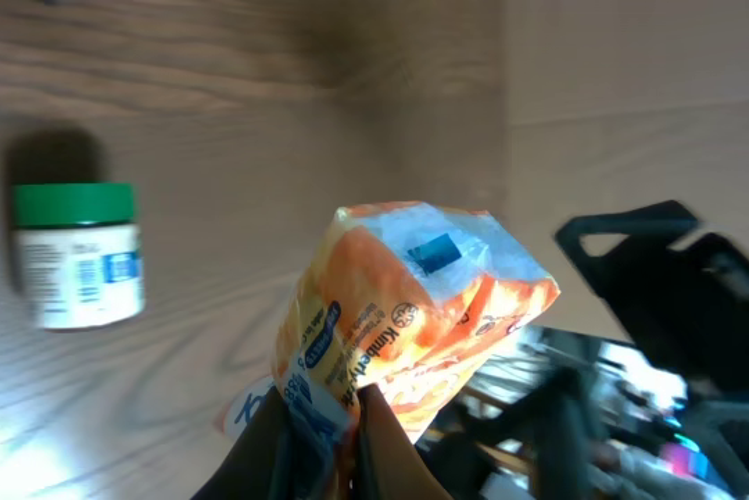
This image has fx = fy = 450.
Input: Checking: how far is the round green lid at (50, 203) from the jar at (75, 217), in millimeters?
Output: ~14 millimeters
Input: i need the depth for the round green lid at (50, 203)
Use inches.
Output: ~9.6 inches
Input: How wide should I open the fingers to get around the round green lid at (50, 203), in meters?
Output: ~0.022 meters
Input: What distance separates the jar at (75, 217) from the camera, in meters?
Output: ~0.247 meters
